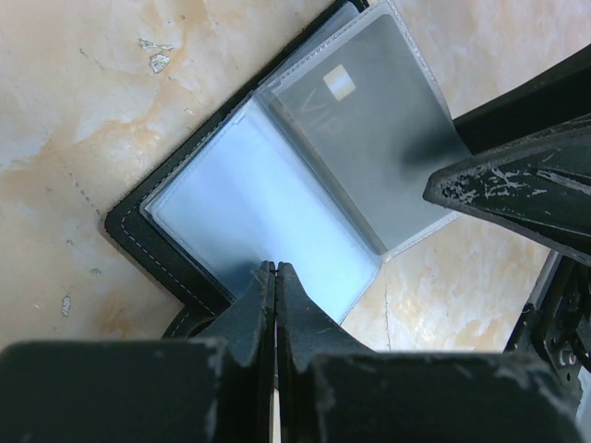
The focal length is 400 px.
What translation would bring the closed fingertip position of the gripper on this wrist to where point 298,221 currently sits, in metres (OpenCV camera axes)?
(0.008, -0.019, 0.014)

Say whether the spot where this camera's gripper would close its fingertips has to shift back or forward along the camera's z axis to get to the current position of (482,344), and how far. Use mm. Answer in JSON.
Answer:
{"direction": "forward", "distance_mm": 114}

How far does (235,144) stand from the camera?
146 millimetres

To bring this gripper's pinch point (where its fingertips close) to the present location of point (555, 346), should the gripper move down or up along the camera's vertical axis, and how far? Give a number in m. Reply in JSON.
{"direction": "down", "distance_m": 0.074}

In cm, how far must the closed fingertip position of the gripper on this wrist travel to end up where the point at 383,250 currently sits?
6.1

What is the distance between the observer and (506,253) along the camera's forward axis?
0.934ft

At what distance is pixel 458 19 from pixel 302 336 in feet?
0.813

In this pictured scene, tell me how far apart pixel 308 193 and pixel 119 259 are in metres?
0.077

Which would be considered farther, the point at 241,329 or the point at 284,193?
the point at 284,193

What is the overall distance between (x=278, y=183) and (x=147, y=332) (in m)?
0.072

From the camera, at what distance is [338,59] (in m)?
0.146

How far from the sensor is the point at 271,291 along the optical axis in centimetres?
11.7

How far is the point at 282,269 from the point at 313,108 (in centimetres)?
6.3

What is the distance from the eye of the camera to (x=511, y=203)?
5.62 inches

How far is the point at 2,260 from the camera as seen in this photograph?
0.107 metres

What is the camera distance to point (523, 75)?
305 millimetres

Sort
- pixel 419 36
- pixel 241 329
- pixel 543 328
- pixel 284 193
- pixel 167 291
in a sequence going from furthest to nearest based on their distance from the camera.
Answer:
pixel 543 328, pixel 419 36, pixel 284 193, pixel 167 291, pixel 241 329

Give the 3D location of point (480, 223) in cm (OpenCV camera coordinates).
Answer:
(12.0, 0.2, 26.5)

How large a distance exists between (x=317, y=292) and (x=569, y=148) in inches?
4.01

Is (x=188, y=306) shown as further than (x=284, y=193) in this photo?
No

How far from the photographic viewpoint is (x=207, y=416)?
31 millimetres

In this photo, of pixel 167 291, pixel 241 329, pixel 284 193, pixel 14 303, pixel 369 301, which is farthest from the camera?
pixel 369 301

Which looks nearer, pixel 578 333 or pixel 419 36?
pixel 419 36

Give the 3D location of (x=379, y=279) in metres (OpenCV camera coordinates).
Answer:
(0.042, 0.029, 0.204)

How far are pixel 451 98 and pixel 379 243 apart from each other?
11.9cm

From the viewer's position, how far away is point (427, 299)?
0.228 metres

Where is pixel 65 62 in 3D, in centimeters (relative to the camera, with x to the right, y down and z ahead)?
(-7.1, -4.9, 11.8)
